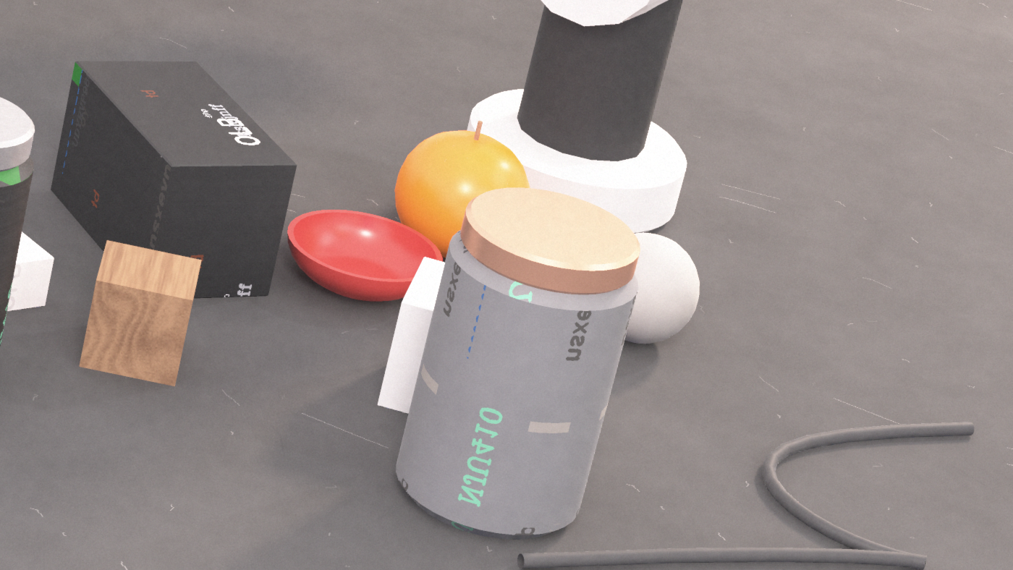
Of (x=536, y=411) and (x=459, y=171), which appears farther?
(x=459, y=171)

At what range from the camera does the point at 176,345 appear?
172.8 cm

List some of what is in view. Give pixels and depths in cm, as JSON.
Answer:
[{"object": "box", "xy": [174, 171], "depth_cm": 178.3}, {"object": "bowl", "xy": [358, 253], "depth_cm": 190.4}]

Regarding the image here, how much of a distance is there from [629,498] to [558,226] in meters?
0.16

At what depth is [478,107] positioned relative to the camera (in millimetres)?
2043

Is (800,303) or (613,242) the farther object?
(800,303)

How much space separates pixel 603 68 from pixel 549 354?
38.9 centimetres

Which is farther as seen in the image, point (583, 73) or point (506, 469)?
point (583, 73)

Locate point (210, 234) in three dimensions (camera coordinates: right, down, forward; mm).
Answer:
(-144, -25, 1811)

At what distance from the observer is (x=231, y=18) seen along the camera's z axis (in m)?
2.17

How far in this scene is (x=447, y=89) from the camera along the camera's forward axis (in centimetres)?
215.0

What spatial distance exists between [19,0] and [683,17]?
0.45 meters

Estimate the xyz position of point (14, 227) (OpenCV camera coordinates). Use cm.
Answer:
(-21.9, -2.6, 164.9)

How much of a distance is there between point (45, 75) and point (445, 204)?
271 mm

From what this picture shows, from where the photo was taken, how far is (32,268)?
176.4cm

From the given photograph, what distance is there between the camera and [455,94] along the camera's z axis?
7.040 ft

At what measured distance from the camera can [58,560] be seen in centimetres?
156.9

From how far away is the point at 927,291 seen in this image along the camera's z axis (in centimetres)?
204.1
